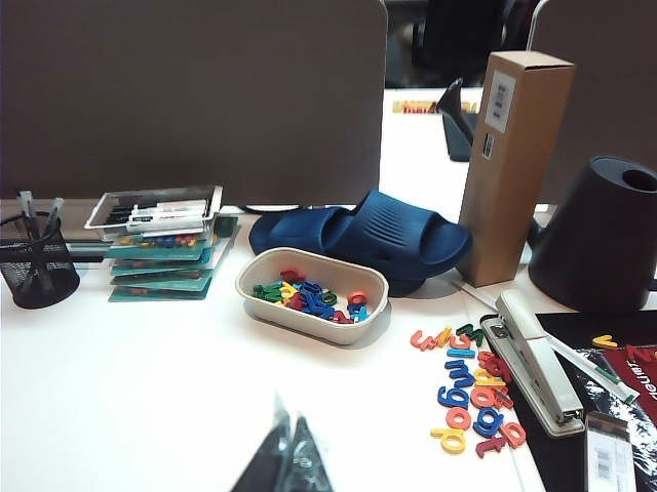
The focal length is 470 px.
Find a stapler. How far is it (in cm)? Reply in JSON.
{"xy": [514, 332], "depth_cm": 51.2}
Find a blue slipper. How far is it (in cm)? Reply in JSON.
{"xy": [391, 236], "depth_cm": 59.4}
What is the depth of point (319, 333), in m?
0.557
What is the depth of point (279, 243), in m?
0.670
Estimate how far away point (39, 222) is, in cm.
63.3
